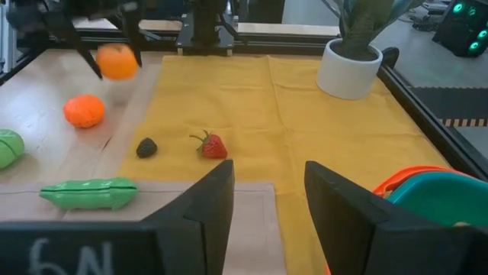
[INFO] the dark berry at (146, 147) or the strawberry at (212, 145) closer to end-of-arm tool: The strawberry
